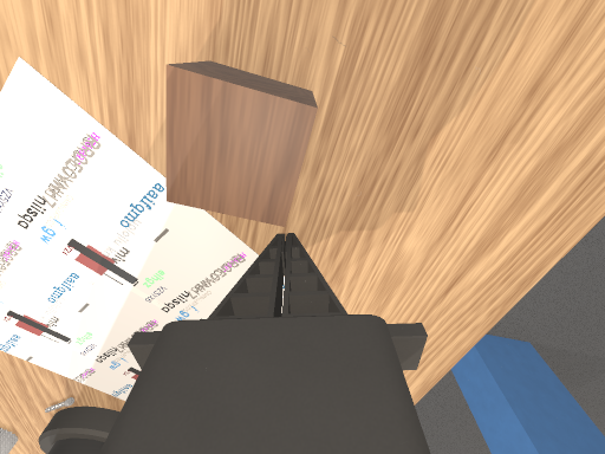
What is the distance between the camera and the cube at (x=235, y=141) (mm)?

82mm

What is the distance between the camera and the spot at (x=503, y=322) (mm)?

1468mm

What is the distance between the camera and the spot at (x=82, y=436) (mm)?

239mm

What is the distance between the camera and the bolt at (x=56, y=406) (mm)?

242mm

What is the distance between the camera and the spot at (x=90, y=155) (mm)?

125mm

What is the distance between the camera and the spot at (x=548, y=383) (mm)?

1340mm

